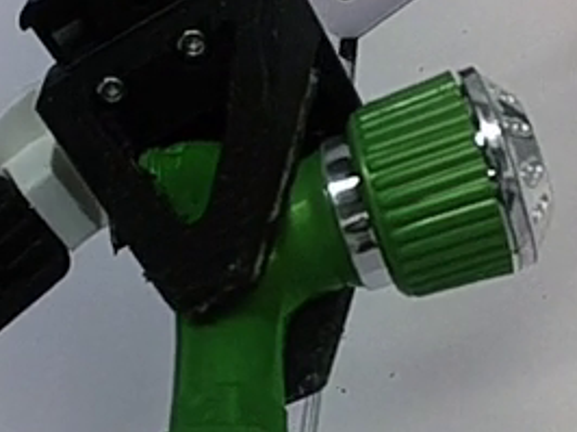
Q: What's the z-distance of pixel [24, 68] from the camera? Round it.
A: roughly 69 cm
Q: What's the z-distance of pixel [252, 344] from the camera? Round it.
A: roughly 12 cm
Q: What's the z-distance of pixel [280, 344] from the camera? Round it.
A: roughly 12 cm
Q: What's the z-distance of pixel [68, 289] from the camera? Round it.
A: roughly 65 cm
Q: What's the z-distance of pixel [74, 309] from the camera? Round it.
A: roughly 65 cm
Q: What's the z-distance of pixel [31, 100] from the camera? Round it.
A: roughly 19 cm
